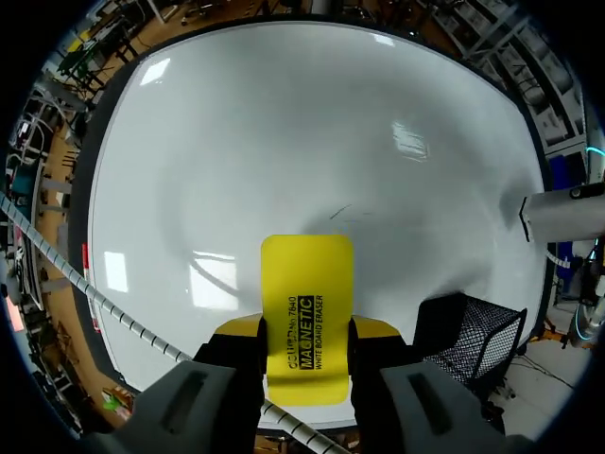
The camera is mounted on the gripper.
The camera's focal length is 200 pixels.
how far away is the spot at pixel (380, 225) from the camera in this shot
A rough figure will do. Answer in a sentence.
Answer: Seen from the camera, the spot at pixel (380, 225) lies at a depth of 17 centimetres.
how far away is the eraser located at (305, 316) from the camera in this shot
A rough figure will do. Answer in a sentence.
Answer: Seen from the camera, the eraser located at (305, 316) lies at a depth of 9 centimetres.
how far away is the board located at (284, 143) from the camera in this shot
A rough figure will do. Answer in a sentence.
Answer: Seen from the camera, the board located at (284, 143) lies at a depth of 17 centimetres.
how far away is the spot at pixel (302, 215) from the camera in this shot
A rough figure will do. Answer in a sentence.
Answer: Seen from the camera, the spot at pixel (302, 215) lies at a depth of 17 centimetres.
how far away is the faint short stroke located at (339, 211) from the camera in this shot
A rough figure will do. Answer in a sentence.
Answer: Seen from the camera, the faint short stroke located at (339, 211) lies at a depth of 17 centimetres.
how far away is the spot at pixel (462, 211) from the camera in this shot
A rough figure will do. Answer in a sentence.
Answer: Seen from the camera, the spot at pixel (462, 211) lies at a depth of 18 centimetres.
